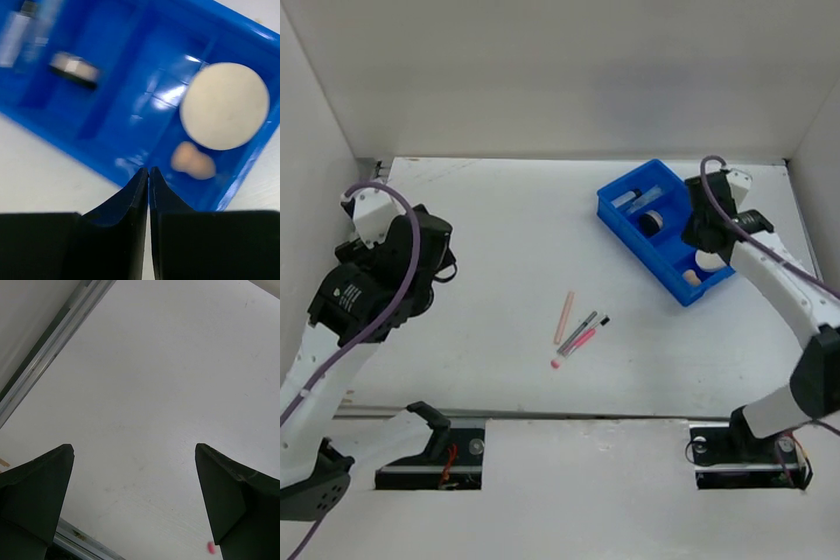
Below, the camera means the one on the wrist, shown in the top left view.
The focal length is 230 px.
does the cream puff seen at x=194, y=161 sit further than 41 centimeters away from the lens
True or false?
false

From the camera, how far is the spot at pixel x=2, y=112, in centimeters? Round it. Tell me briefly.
The distance between the lens and the spot at pixel x=2, y=112 is 25 centimeters.

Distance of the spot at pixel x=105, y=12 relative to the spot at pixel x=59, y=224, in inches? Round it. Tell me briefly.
The distance from the spot at pixel x=59, y=224 to the spot at pixel x=105, y=12 is 13 inches.

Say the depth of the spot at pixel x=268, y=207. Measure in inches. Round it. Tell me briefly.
The spot at pixel x=268, y=207 is at a depth of 11 inches.

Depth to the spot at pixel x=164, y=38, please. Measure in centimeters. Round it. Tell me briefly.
Looking through the camera, the spot at pixel x=164, y=38 is about 28 centimeters away.

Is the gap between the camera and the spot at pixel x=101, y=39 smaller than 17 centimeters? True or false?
false

